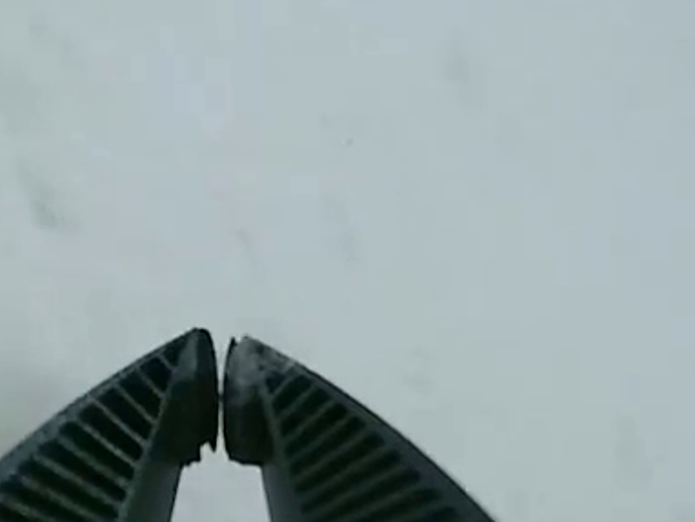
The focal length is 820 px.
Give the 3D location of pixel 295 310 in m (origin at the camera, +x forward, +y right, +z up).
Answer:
(0.187, -0.012, -0.011)

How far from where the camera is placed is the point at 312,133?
20.0 cm

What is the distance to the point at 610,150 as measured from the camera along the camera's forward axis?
0.229 m

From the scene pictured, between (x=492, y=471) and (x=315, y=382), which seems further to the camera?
(x=492, y=471)

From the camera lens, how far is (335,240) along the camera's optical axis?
0.638 feet

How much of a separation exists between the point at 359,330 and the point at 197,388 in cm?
7.1

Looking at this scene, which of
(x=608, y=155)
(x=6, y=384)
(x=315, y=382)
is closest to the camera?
(x=315, y=382)

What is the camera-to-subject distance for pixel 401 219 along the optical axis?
0.202 meters

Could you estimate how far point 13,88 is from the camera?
0.602 ft

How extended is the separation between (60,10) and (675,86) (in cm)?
16.8

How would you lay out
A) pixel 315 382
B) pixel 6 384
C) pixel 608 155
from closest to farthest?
pixel 315 382 < pixel 6 384 < pixel 608 155

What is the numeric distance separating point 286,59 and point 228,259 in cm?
5.4

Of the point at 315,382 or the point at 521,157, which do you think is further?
the point at 521,157

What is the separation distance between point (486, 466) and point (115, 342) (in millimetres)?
87

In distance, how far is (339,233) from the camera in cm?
19.5

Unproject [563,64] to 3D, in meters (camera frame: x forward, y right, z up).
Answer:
(0.232, 0.058, 0.053)

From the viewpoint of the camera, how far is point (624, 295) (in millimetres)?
216

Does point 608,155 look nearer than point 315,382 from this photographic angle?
No

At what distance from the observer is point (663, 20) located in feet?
0.814

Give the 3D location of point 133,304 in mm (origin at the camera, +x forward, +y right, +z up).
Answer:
(176, -46, -10)

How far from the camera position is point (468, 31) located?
0.223m

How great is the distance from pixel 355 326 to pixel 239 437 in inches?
2.82

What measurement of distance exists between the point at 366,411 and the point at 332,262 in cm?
8.4
